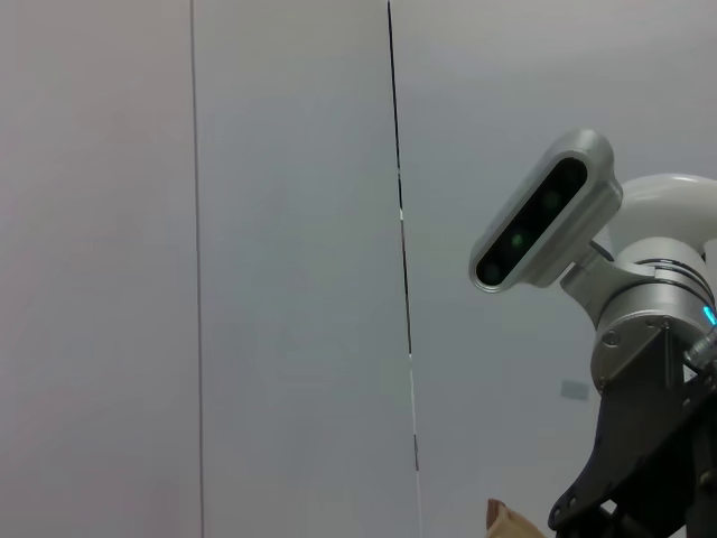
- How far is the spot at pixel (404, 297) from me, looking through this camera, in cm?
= 89.3
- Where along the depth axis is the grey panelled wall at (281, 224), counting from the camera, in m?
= 0.646
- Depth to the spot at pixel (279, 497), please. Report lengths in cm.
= 59.5
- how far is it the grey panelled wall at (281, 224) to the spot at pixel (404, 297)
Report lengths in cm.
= 29.3
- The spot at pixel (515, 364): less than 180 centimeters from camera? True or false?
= true
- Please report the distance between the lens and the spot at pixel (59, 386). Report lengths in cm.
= 41.0
